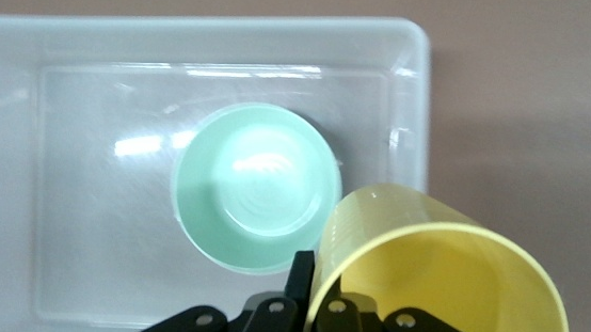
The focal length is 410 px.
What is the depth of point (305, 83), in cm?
33.7
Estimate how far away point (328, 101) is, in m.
0.337
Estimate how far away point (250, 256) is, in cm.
33.0
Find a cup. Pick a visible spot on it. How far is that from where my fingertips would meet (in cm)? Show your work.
Where the fingertips would meet: at (316, 292), depth ~ 16.4 cm
Cup: at (257, 187), depth ~ 34.0 cm
Ahead = object depth - fingertip depth = 34.0 - 16.4 = 17.6 cm
Right of the fingertips ~ -5.9 cm
Down from the fingertips ~ -2.0 cm
Distance = sqrt(ahead**2 + right**2 + down**2) = sqrt(17.6**2 + (-5.9)**2 + (-2.0)**2) = 18.7 cm
